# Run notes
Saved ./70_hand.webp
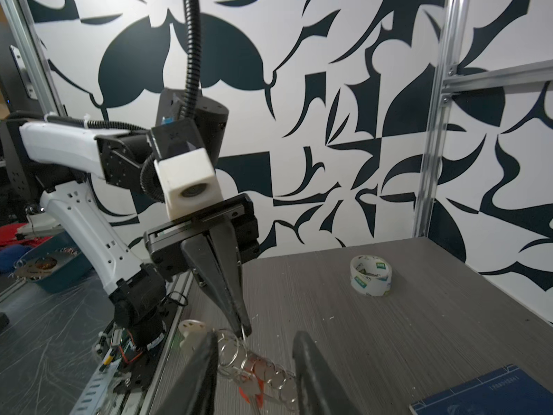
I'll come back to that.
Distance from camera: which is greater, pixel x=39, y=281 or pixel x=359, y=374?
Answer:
Pixel x=39, y=281
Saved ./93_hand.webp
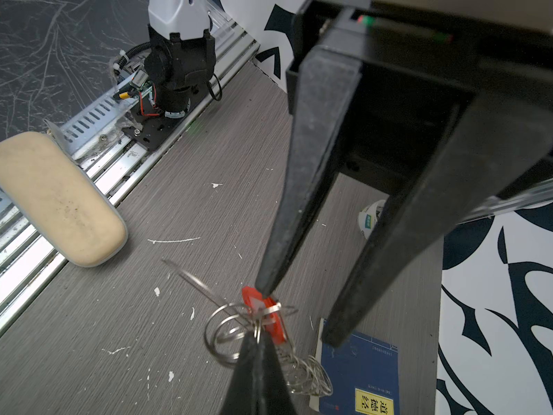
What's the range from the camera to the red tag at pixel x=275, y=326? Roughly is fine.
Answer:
97 mm
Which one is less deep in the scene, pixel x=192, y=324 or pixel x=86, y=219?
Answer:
Pixel x=86, y=219
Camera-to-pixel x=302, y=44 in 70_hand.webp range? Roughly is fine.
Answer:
599 mm
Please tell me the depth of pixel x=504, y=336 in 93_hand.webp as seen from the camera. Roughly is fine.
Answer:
518 mm
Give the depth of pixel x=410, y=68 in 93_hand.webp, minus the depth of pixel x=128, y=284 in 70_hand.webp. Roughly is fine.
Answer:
-312 mm
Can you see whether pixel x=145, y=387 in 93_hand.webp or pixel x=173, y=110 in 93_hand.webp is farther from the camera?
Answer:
Pixel x=173, y=110 in 93_hand.webp
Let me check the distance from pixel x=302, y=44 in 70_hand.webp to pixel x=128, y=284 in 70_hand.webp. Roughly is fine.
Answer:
642 mm
